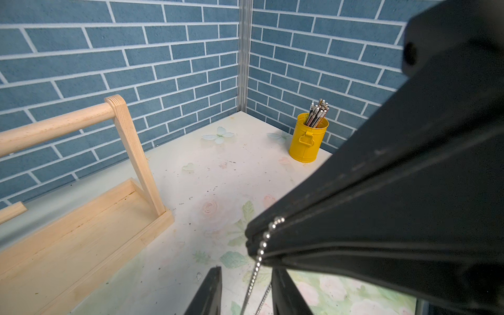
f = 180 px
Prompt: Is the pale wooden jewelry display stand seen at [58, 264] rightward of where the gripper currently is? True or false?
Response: false

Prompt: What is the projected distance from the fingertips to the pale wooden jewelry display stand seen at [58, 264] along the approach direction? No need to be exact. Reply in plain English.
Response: Moving straight along its axis, the tool tip reaches the level of the pale wooden jewelry display stand seen at [58, 264] after 14 cm.

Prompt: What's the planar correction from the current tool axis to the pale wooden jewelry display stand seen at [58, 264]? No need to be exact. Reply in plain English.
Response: To center the pale wooden jewelry display stand seen at [58, 264] on the tool axis, the gripper moves 33 cm to the left and 19 cm down.

